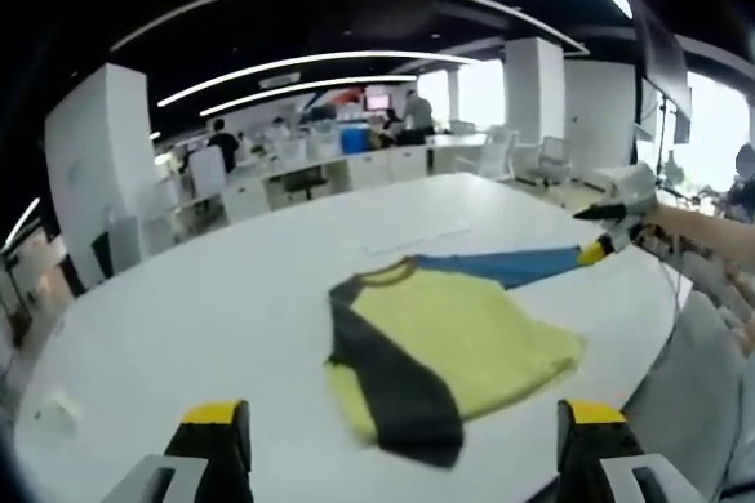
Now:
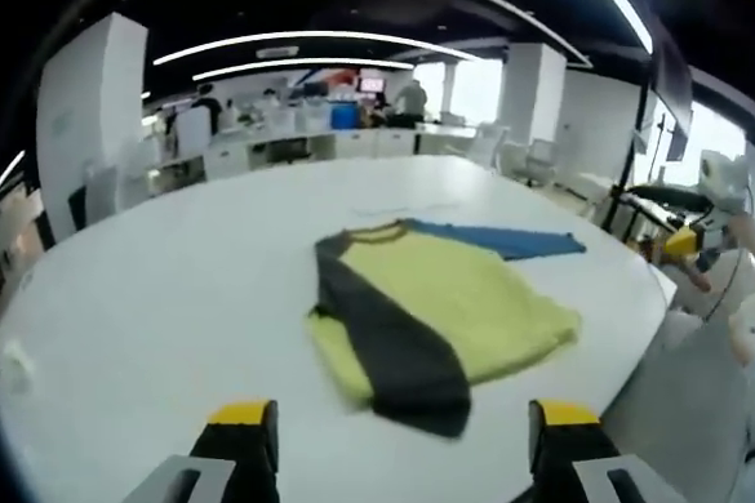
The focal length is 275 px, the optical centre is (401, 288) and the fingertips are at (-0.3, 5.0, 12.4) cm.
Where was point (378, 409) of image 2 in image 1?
[382, 445]
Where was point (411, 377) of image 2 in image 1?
[410, 417]
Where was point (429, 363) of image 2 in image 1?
[426, 403]
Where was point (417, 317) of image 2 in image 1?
[419, 361]
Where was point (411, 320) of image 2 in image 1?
[413, 364]
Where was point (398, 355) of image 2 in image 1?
[400, 397]
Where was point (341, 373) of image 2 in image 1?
[351, 415]
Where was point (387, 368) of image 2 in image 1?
[391, 409]
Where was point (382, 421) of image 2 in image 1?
[386, 455]
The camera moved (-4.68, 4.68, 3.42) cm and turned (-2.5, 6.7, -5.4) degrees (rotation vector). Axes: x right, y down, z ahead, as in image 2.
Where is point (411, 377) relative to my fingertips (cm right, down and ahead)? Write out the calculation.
Match in image 1: (410, 417)
Lens distortion: small
Corrected for the turn = (410, 417) rotated by (2.5, -6.7, 5.4) degrees = (366, 402)
Disparity in x = 366 - 411 = -45 px
Pixels from centre = 366 - 401 = -35 px
Depth = (focal length × move right - pixels from centre × move ahead) / disparity = (275 × (-4.68) - (-35) × 3.42) / (-45) = (-1287 - (-119.7)) / (-45) = -1167.3 / (-45) = 25.9 cm
Right of the camera ≈ 1.0 cm
Down from the camera ≈ 8.7 cm
From the fingertips = (right, down, depth) - fingertips = (1.0, 8.7, 25.9) - (-0.3, 5.0, 12.4) = (1.3, 3.7, 13.5) cm
Is that point where the fingertips would close? no
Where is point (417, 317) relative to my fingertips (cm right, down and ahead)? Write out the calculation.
Match in image 1: (419, 361)
Lens distortion: small
Corrected for the turn = (419, 361) rotated by (2.5, -6.7, 5.4) degrees = (381, 348)
Disparity in x = 381 - 417 = -36 px
Pixels from centre = 381 - 401 = -20 px
Depth = (focal length × move right - pixels from centre × move ahead) / disparity = (275 × (-4.68) - (-20) × 3.42) / (-36) = (-1287 - (-68.4)) / (-36) = -1218.6 / (-36) = 33.8 cm
Right of the camera = (x - centre x) × depth / focal length = (417 - 401) × 33.8 / 275 = 2.0 cm
Down from the camera = (y - centre y) × depth / focal length = (317 - 288) × 33.8 / 275 = 3.6 cm
From the fingertips = (right, down, depth) - fingertips = (2.0, 3.6, 33.8) - (-0.3, 5.0, 12.4) = (2.3, -1.4, 21.4) cm
Is that point where the fingertips would close? no
